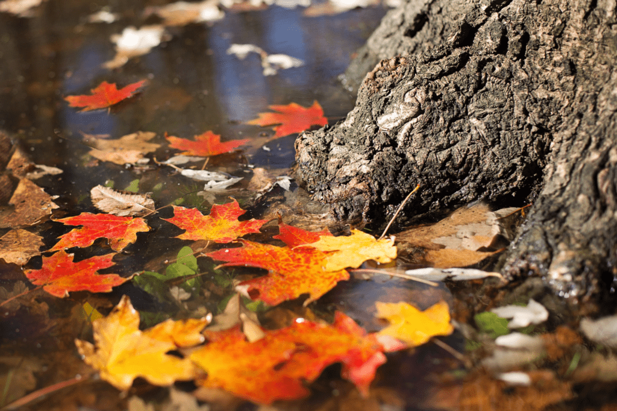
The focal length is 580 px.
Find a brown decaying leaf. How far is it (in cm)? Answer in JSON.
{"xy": [458, 237], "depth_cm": 43.6}
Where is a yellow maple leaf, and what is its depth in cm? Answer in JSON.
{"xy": [138, 349], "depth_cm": 36.0}
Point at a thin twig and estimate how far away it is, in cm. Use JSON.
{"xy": [394, 275], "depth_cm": 41.4}
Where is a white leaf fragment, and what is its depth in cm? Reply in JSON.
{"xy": [451, 273], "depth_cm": 40.6}
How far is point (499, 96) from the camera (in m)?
0.456
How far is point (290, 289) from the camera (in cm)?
39.7
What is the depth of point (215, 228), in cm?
45.9
